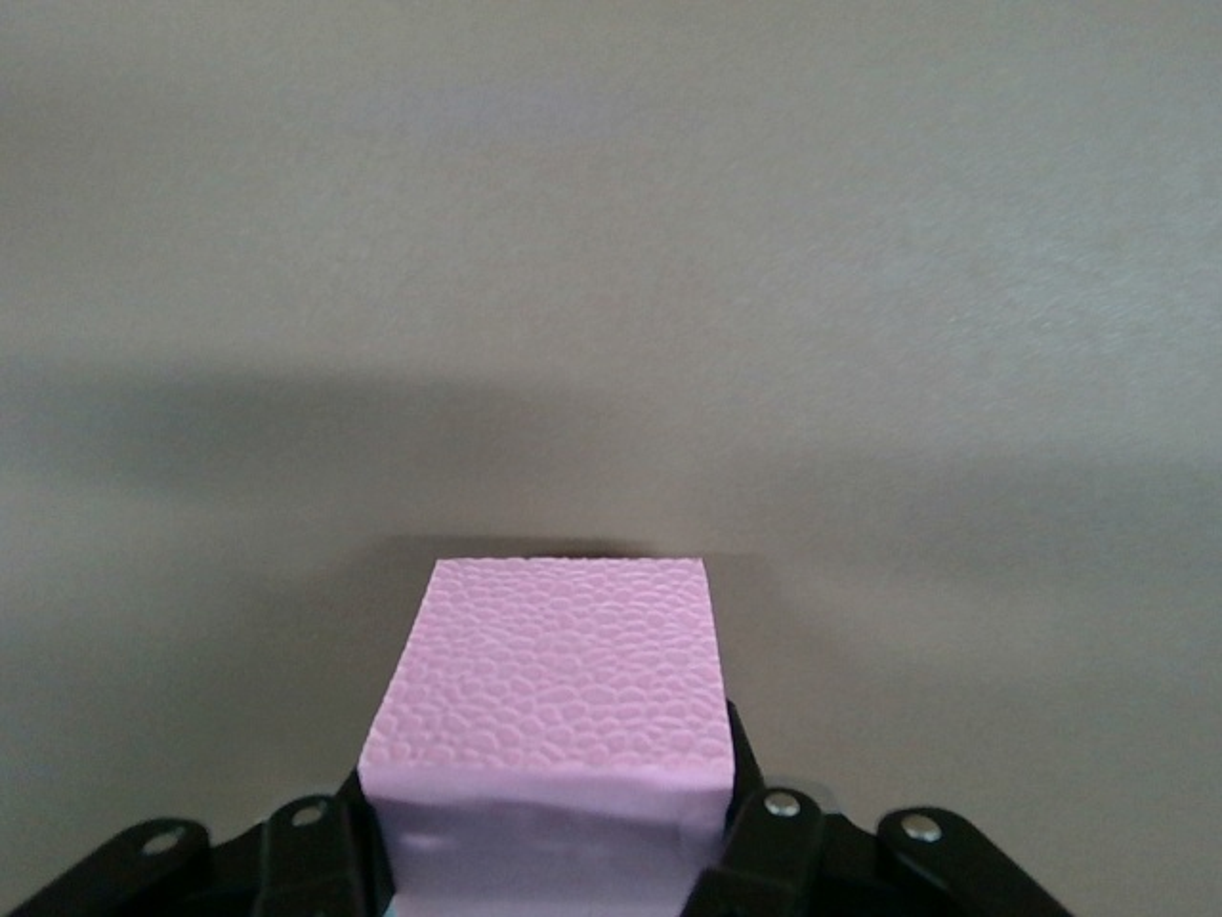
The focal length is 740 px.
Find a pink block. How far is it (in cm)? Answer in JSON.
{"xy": [548, 753], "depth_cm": 11.1}
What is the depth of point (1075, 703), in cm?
19.5
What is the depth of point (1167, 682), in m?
0.193
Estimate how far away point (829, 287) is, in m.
0.184
